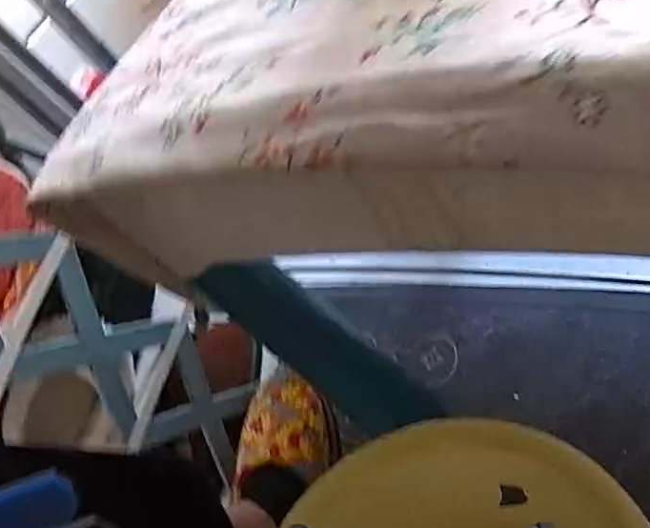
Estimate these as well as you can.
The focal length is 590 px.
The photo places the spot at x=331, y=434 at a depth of 587 mm.
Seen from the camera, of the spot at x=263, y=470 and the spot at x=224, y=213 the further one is the spot at x=263, y=470.
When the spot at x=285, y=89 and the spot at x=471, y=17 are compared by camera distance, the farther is the spot at x=285, y=89.
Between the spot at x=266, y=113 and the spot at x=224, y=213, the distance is 63 mm.
